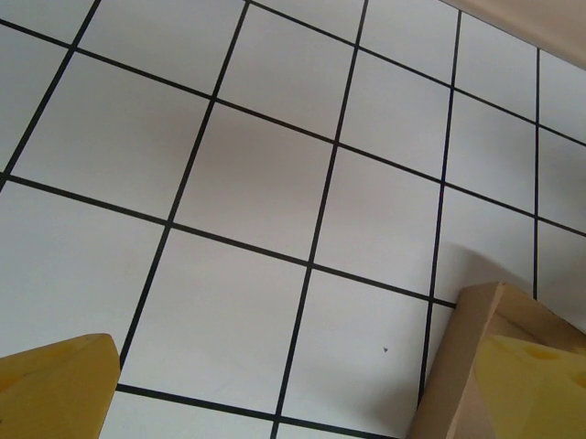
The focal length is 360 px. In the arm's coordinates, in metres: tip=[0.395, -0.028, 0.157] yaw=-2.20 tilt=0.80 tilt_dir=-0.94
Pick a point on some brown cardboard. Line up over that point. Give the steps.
Brown cardboard: at (491, 308)
Going straight down, the gripper lands at: (225, 340)
Error right in the picture: about 0.170 m
Error up in the picture: about 0.019 m
Picture right, in the arm's axes = (cos(yaw), sin(yaw)) = (cos(-2.20), sin(-2.20)) = (-0.589, -0.808)
Picture up, in the arm's axes = (-sin(yaw), cos(yaw)) = (0.808, -0.589)
Move = error right * picture right + error up * picture up = 0.170 * (-0.589, -0.808) + 0.019 * (0.808, -0.589) = (-0.085, -0.149) m
Target = tip + move = (0.395, -0.028) + (-0.085, -0.149) = (0.310, -0.177) m
Length of the move = sqrt((-0.085)^2 + (-0.149)^2) = 0.172 m
Already lined up (within 0.02 m)? 0.172 >= 0.02, so no
